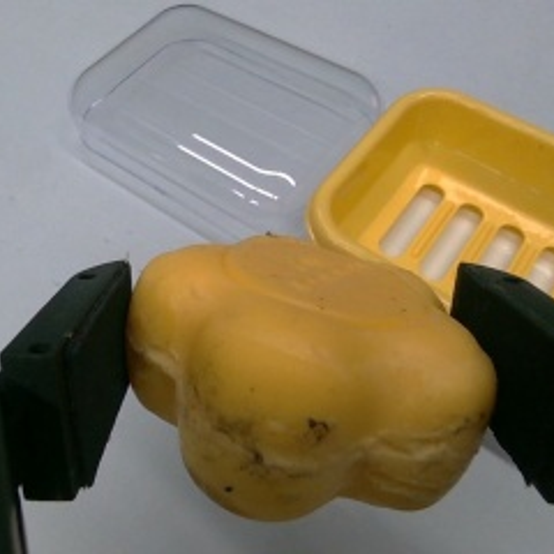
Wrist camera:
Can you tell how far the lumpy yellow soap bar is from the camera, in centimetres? approx. 6.8 centimetres
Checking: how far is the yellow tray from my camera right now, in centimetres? approx. 20.8 centimetres
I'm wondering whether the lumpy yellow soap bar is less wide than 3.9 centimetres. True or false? false
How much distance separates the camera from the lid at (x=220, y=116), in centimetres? approx. 24.8 centimetres
